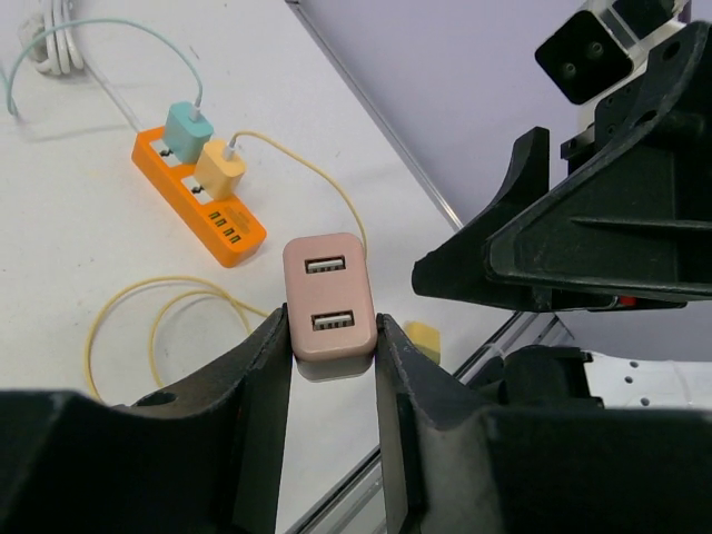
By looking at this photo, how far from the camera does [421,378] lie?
90 mm

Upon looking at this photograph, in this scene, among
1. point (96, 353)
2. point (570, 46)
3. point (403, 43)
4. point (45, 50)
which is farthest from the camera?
point (403, 43)

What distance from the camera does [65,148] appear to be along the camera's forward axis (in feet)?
1.357

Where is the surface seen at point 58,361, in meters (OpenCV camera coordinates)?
(-0.226, 0.069, 0.328)

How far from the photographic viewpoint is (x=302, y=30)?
738 mm

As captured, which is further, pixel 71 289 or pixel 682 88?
pixel 71 289

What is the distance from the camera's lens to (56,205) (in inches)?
15.09

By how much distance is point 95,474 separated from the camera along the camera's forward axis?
30 mm

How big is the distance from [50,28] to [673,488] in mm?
595

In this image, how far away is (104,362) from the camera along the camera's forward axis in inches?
13.54

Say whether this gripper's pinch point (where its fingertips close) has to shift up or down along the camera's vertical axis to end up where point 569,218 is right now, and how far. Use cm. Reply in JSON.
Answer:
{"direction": "up", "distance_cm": 3.5}

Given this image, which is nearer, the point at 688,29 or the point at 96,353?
the point at 688,29

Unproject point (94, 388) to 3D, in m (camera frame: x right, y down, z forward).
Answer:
(-0.199, 0.091, 0.330)

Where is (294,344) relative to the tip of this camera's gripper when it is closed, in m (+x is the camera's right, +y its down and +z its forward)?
(-0.012, 0.004, -0.023)

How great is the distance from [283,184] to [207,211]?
137 mm

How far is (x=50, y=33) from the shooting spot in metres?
0.427

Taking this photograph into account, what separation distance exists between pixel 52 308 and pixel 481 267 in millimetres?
331

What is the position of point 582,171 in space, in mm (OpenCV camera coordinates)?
(78, -34, 149)

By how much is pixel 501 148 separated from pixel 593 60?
0.472 meters

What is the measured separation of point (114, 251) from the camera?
1.280ft

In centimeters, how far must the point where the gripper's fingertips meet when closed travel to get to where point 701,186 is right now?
13.5

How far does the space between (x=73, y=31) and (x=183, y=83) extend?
121mm

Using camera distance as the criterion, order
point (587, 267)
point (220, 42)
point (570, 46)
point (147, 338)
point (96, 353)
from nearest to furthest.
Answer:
point (587, 267) → point (570, 46) → point (96, 353) → point (147, 338) → point (220, 42)

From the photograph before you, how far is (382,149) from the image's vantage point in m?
0.691

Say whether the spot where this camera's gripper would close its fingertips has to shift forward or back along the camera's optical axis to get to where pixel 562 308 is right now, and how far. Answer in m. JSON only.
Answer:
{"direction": "forward", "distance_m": 0.068}

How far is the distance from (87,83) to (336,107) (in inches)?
13.55

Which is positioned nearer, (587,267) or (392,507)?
(392,507)
